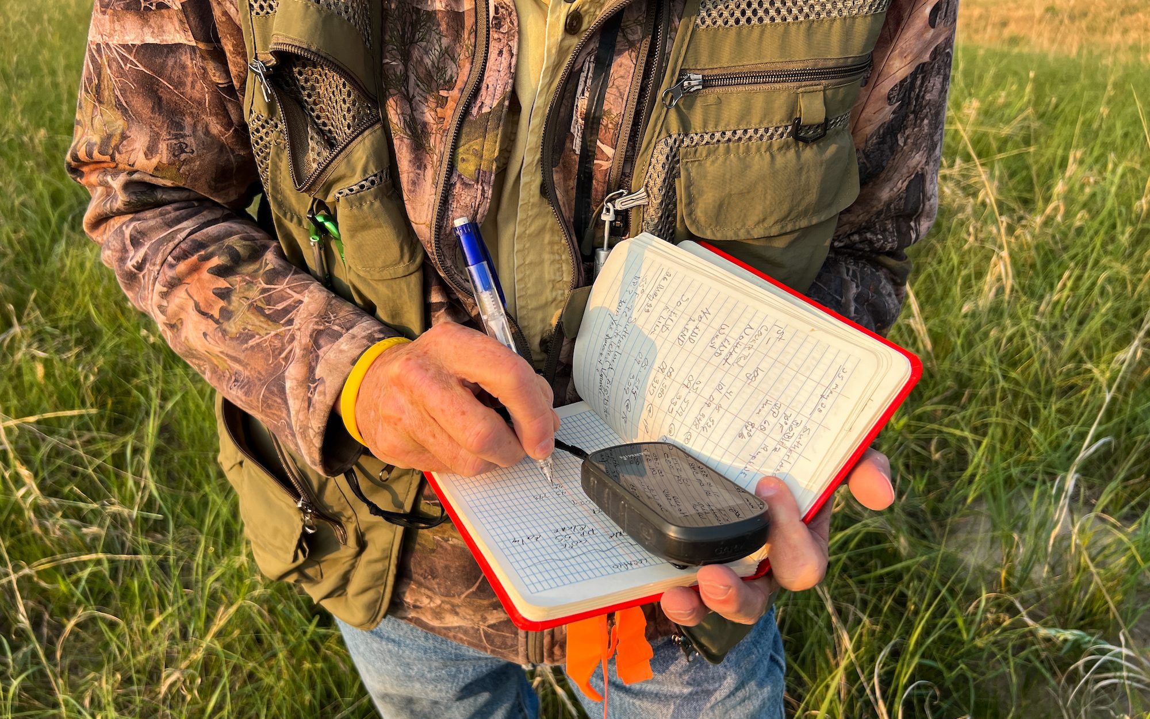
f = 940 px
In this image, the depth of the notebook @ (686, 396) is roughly 47.0 cm.
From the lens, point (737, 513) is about 41.8 cm away.
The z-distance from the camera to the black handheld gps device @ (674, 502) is 43.0 cm.
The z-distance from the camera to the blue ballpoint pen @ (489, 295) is 50.0 cm.
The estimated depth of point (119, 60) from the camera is 49.7 cm.
